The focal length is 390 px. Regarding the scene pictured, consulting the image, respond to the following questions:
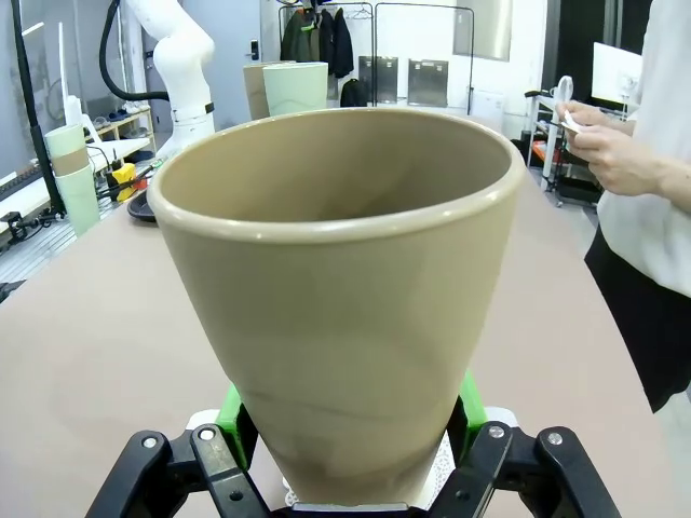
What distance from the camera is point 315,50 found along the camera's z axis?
354.7 centimetres

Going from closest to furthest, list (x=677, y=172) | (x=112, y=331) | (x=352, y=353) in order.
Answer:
1. (x=352, y=353)
2. (x=112, y=331)
3. (x=677, y=172)

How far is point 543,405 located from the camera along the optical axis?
21.7 centimetres

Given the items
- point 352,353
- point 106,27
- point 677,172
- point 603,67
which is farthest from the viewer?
point 603,67

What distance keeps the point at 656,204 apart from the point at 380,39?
13.258 ft

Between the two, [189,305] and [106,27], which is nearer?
[189,305]

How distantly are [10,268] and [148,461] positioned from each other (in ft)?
2.916

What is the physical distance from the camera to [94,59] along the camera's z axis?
8.419 feet

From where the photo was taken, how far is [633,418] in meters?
0.196

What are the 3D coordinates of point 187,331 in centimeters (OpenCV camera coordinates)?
(-12.2, 4.7, 28.0)

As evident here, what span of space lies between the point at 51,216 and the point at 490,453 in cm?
91.8

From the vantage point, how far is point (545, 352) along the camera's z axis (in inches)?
10.06

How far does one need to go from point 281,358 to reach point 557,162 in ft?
10.957

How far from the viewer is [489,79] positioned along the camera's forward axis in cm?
367.4

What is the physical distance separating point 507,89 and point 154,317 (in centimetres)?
438.8

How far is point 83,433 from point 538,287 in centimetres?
37.5

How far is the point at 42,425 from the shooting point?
7.65 inches

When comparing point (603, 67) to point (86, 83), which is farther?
point (86, 83)

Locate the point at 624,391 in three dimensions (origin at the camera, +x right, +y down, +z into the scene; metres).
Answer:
(0.196, 0.085, 0.217)

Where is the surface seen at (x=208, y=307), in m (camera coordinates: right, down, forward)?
(-0.026, 0.007, 0.070)

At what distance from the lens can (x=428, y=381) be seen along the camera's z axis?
0.260 ft

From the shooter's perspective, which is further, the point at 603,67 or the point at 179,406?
the point at 603,67

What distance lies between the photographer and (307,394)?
77mm
